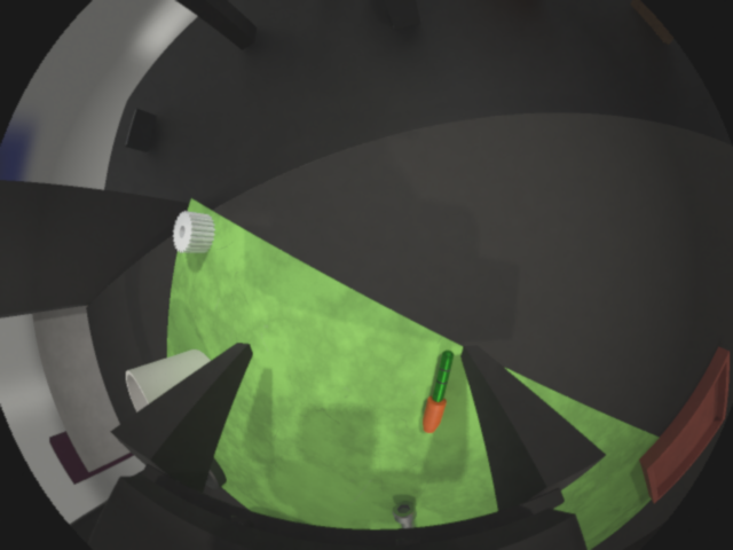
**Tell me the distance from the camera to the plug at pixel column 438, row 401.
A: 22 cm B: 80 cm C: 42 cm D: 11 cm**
D

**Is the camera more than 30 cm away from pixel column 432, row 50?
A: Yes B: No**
A

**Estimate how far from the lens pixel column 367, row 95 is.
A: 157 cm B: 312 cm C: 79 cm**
C

